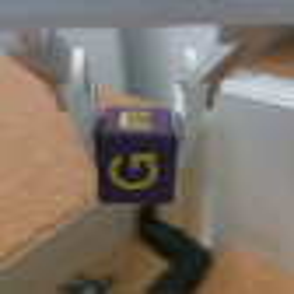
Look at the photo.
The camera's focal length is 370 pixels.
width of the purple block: 4 cm
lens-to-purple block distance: 17 cm
